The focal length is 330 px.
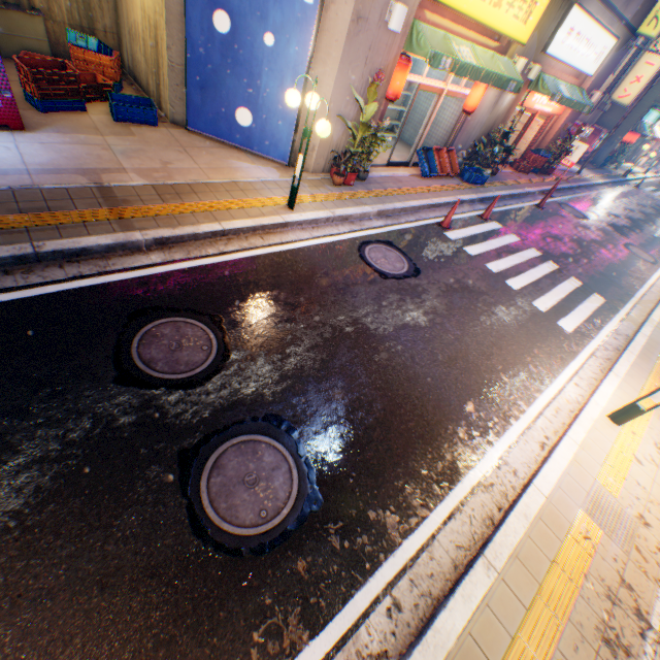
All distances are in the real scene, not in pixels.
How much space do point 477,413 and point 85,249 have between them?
654 cm

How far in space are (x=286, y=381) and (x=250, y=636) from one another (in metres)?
2.62

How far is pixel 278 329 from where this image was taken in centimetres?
521

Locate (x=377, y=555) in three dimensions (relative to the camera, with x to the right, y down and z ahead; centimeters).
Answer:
(51, 240, 352)

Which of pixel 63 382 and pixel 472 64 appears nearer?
pixel 63 382

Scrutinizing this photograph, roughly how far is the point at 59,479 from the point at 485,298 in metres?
8.01

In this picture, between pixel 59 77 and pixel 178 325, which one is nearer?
pixel 178 325

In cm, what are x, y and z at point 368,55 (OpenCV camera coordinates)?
(88, -623, 748)

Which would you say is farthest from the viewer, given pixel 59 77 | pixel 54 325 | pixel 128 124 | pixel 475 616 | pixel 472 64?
pixel 472 64

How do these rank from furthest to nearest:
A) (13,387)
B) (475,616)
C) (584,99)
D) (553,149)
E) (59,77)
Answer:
(553,149), (584,99), (59,77), (13,387), (475,616)

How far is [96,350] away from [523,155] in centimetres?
2033

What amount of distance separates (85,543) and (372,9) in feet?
32.3

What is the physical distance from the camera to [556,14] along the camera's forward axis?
10.7 m

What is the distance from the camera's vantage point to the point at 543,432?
213 inches

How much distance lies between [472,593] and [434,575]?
38 cm

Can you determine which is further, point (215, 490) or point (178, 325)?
point (178, 325)

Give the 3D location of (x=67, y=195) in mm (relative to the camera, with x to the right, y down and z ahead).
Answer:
(-4390, -2251, 5520)

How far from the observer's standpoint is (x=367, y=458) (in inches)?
166

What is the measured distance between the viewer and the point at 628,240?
14695 millimetres

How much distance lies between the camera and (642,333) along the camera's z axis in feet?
27.7

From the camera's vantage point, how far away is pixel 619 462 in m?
5.17

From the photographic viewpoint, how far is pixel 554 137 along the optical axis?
652 inches

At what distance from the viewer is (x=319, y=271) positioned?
6520mm
